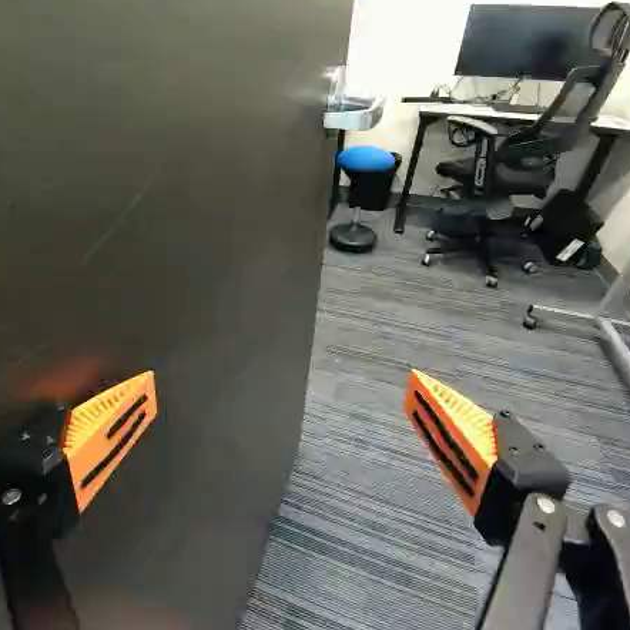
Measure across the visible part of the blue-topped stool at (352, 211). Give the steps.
Physical size ≈ 61.2 cm
Endpoints: (341, 250), (373, 146)
Size in the image = √((373 − 341)² + (250 − 146)²) = 109 px
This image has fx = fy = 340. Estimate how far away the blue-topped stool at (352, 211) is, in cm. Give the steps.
Depth = focal length × physical size ÷ size in the image = 340 × 61.2 ÷ 109 = 190.9 cm
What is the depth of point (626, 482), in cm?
101.3
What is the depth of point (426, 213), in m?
2.720
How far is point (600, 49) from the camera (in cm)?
133.9
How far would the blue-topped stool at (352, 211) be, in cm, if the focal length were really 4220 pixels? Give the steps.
Depth = focal length × physical size ÷ size in the image = 4220 × 61.2 ÷ 109 = 2369.4 cm
